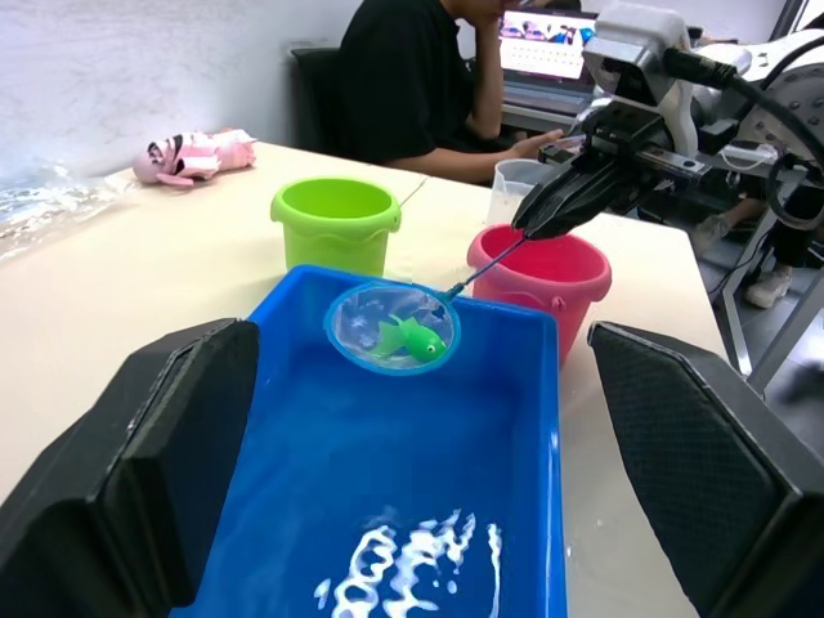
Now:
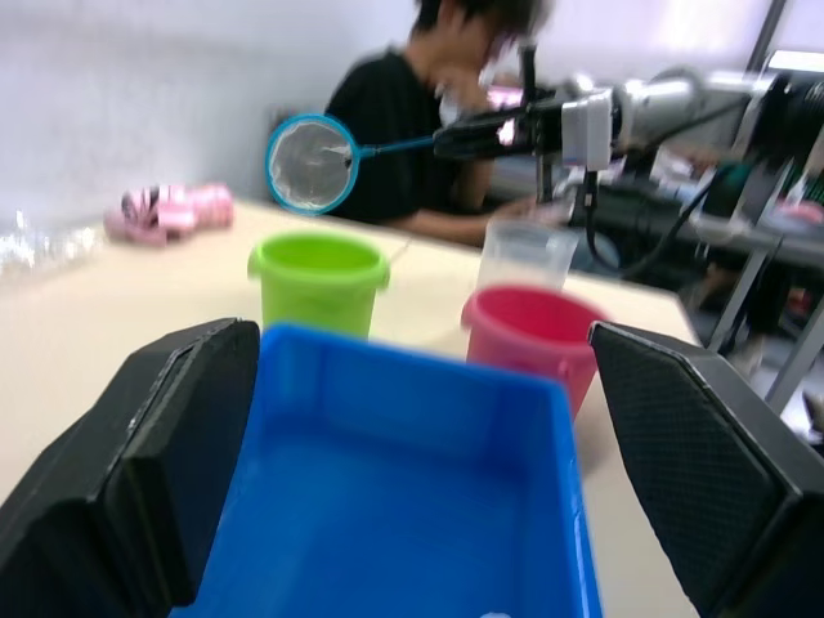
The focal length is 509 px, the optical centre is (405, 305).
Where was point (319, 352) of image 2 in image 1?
[336, 290]
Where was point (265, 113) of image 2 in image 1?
[283, 52]
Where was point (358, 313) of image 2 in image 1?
[372, 253]
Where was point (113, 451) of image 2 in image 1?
on the gripper
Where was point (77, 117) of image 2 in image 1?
[100, 65]
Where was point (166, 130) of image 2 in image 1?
[185, 73]
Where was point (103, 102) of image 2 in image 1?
[123, 47]
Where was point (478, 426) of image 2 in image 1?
[478, 354]
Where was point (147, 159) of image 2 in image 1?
[168, 103]
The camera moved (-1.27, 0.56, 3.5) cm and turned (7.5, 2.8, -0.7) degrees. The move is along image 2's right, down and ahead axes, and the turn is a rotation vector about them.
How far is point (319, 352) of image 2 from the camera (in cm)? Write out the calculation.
In image 1: (336, 290)
Lens distortion: small
Without the rotation = (336, 290) rotated by (-7.5, -2.8, 0.7) degrees = (310, 356)
Shift in x = 310 - 319 = -9 px, too small to triangulate
Depth by eye: about 31.7 cm
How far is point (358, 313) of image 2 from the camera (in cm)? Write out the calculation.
In image 1: (372, 253)
Lens distortion: small
Without the rotation = (372, 253) rotated by (-7.5, -2.8, 0.7) degrees = (347, 319)
Shift in x = 347 - 358 = -11 px
Pixels from centre = 347 - 405 = -58 px
Depth = (focal length * move right - pixels from centre * move ahead) / shift = (509 * (-1.27) - (-58) * 3.5) / (-11) = (-646.43 - (-203)) / (-11) = -443.43 / (-11) = 40.3 cm
